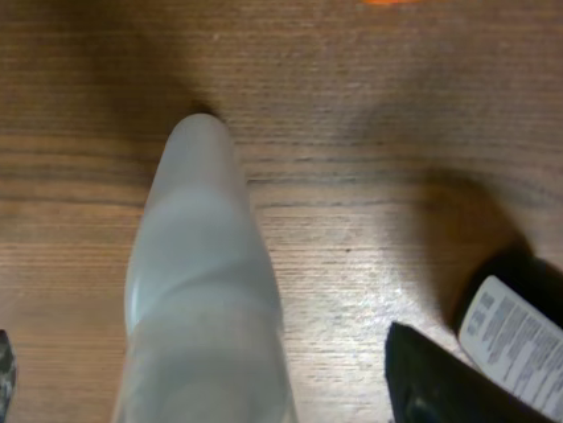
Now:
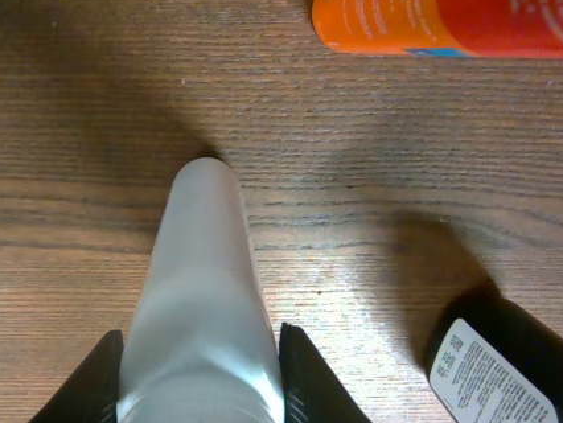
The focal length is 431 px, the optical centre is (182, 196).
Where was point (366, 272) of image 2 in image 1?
[396, 231]
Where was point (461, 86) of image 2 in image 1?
[497, 38]
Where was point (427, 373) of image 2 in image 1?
[456, 333]
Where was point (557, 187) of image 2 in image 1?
out of view
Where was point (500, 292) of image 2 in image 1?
[534, 253]
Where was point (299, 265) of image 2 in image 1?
[328, 222]
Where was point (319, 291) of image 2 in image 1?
[347, 249]
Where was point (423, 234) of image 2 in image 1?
[454, 192]
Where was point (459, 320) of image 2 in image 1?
[491, 277]
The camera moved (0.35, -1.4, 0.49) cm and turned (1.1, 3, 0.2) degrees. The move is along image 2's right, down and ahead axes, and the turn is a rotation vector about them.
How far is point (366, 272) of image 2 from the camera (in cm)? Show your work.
Match in image 1: (396, 231)
Lens distortion: small
With the camera's turn undone = (396, 231) rotated by (-1.1, -3, -0.2) degrees = (369, 238)
Disparity in y = 238 − 272 = -34 px
Pixels from centre = 238 − 196 = 42 px
Depth = (focal length × move down − pixels from centre × move ahead) ÷ disparity = (431 × (-1.4) − 42 × 0.49) ÷ (-34) = (-603.4 − 20.58) ÷ (-34) = -623.98 ÷ (-34) = 18.4 cm
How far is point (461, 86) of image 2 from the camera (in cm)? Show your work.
Match in image 1: (497, 38)
Lens distortion: small
With the camera's turn undone = (497, 38) rotated by (-1.1, -3, -0.2) degrees = (461, 52)
Disparity in y = 52 − 86 = -34 px
Pixels from centre = 52 − 196 = -144 px
Depth = (focal length × move down − pixels from centre × move ahead) ÷ disparity = (431 × (-1.4) − (-144) × 0.49) ÷ (-34) = (-603.4 − (-70.56)) ÷ (-34) = -532.84 ÷ (-34) = 15.7 cm
